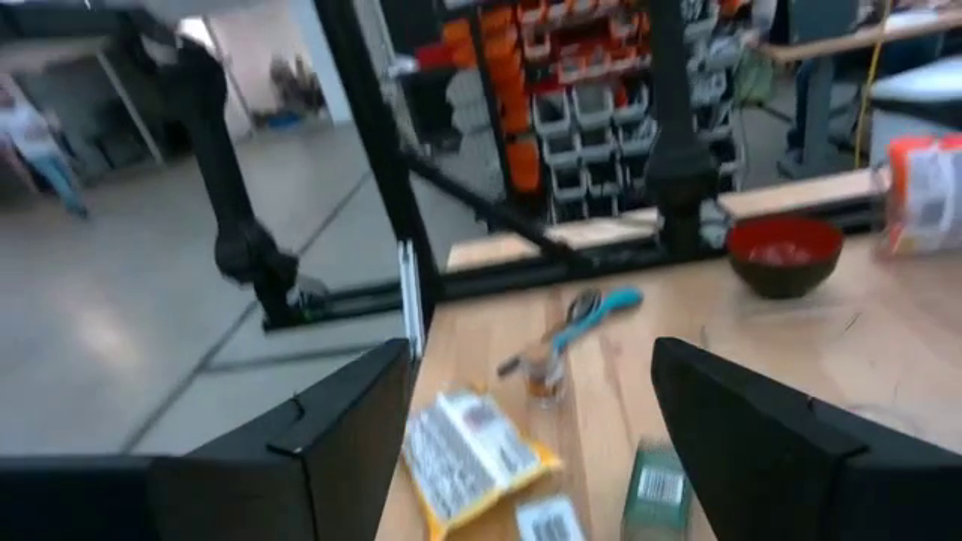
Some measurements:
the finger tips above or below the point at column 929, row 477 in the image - above
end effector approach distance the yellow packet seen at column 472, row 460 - 23.5 cm
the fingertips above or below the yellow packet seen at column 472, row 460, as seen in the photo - above
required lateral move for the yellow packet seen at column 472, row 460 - left
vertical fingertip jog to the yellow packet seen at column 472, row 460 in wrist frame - 23.9 cm down
